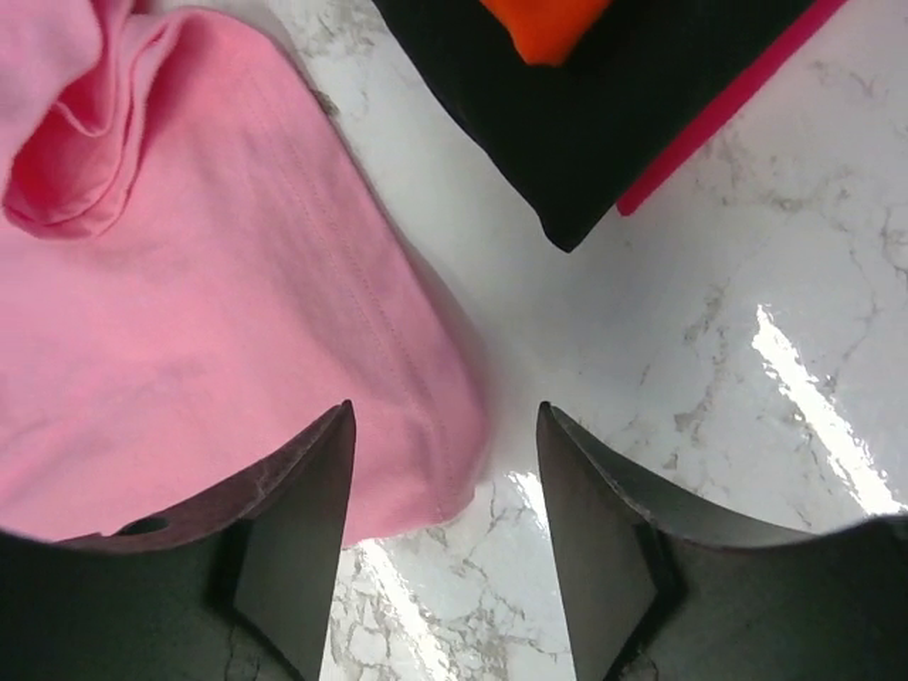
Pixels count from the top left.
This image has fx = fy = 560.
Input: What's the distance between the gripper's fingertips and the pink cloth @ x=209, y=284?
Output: That's about 11.8 centimeters.
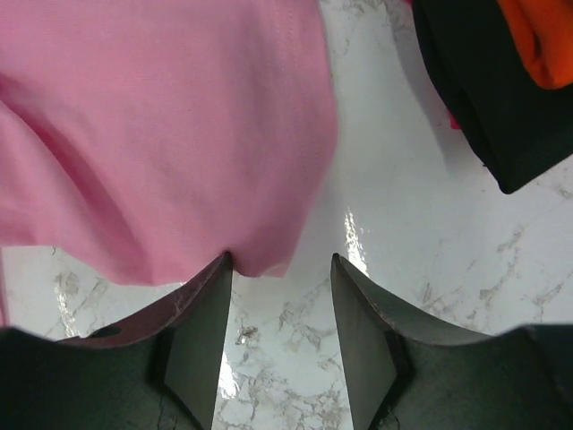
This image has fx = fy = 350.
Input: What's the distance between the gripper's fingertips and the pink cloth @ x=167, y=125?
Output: That's about 8.4 centimeters.
